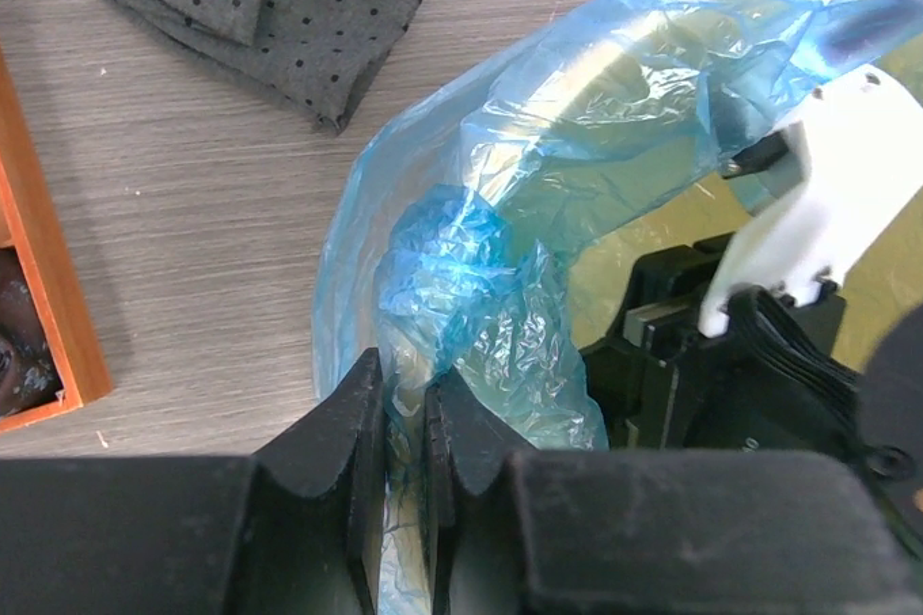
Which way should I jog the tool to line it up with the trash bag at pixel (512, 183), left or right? Right
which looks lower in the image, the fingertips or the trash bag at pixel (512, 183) The fingertips
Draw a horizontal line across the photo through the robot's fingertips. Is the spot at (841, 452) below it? Yes
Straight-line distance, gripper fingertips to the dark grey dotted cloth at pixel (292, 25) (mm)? Around 260 mm
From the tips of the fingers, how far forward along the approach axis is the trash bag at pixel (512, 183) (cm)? Around 1.4 cm
